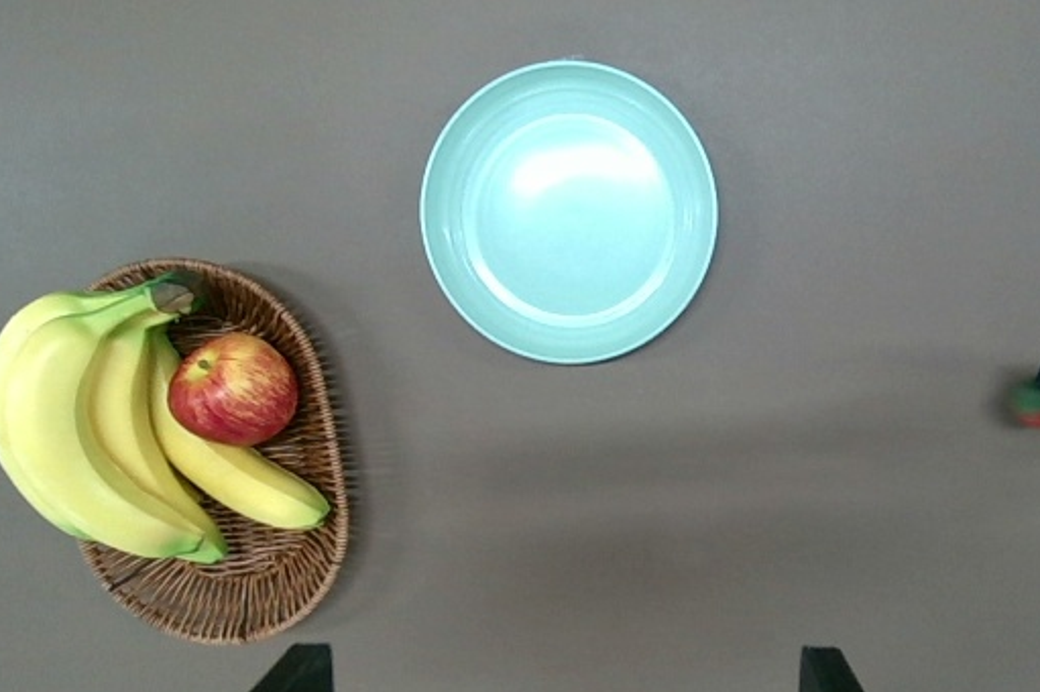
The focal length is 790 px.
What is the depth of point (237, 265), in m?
0.564
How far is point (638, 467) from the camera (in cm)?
56.9
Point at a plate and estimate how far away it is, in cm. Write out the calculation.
Pixel: (568, 192)
Endpoints: (569, 62), (569, 363)
Span in the image = 363 - 62 = 301 px
True span ≈ 20.0 cm
Distance = focal length × true span / span in the image = 790 × 20.0 / 301 = 52.5 cm
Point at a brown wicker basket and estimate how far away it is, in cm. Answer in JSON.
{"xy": [275, 574], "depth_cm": 58.6}
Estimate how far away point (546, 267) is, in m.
0.545
